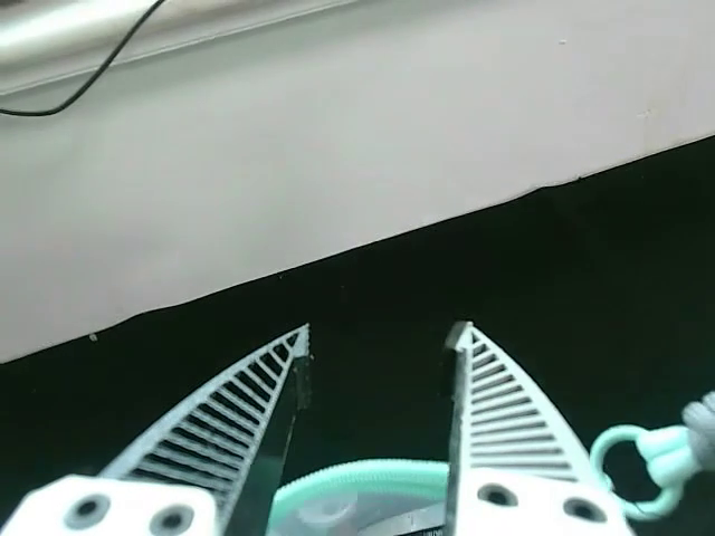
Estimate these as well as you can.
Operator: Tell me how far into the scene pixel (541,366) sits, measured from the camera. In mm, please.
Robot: It's roughly 409 millimeters from the lens.
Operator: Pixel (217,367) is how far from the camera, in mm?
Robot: That's 450 millimeters.
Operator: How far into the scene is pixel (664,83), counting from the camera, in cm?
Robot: Close to 47.8 centimeters.
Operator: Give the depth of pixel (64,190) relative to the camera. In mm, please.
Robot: It's roughly 377 millimeters from the lens.
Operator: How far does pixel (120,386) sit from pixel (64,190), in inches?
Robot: 7.1 inches or so.
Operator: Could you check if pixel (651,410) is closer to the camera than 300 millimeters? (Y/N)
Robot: N.
